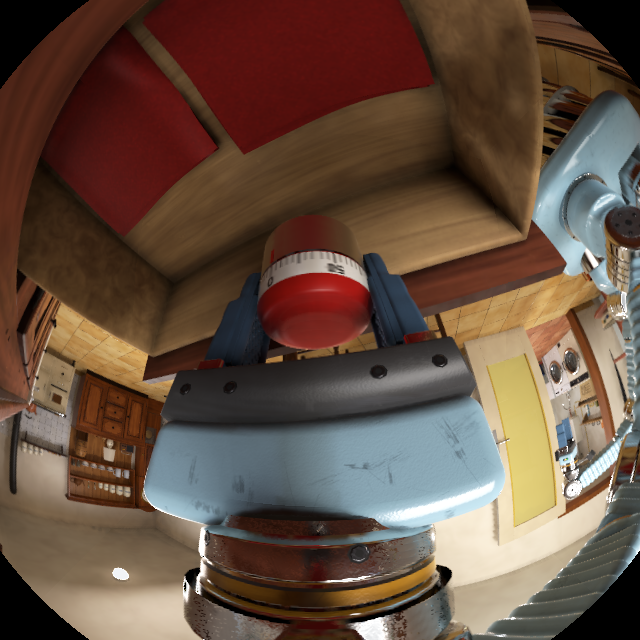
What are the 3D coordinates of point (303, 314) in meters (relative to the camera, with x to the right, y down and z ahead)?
(-0.007, -0.002, 0.106)

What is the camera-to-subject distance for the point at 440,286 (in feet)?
0.528

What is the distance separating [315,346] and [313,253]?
0.053 metres

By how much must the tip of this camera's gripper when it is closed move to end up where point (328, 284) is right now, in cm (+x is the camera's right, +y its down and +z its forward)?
(0.7, 1.0, -5.1)

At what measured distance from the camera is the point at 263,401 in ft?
0.198

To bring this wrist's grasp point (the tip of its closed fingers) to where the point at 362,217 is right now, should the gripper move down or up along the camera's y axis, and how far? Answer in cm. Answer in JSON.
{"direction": "up", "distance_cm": 7.7}

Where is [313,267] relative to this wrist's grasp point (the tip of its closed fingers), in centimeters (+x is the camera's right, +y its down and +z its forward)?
(0.0, 0.2, -4.9)

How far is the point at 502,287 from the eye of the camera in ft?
0.465

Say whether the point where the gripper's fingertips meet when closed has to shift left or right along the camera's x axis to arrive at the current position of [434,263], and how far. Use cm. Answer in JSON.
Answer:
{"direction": "right", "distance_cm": 9.2}

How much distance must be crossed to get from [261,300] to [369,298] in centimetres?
5.2

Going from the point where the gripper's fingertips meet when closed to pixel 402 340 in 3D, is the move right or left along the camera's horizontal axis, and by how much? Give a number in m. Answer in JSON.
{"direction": "right", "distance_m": 0.033}

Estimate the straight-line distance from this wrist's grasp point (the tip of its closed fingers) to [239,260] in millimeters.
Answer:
164

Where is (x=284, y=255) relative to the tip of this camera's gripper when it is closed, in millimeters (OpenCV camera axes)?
(-14, -6, -40)

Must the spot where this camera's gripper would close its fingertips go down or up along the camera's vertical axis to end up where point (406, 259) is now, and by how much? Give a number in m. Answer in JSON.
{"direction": "up", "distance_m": 0.022}

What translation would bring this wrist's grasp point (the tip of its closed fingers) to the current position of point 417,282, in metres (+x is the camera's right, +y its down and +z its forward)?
(0.078, -0.004, 0.020)

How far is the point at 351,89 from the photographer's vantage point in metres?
0.141

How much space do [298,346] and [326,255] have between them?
54 millimetres

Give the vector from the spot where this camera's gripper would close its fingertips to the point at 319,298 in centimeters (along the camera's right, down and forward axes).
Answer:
(0.3, 1.6, -5.0)

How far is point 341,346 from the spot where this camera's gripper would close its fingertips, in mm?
1747

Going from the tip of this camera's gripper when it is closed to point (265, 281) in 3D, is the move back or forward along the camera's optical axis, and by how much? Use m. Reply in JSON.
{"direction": "back", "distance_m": 0.038}
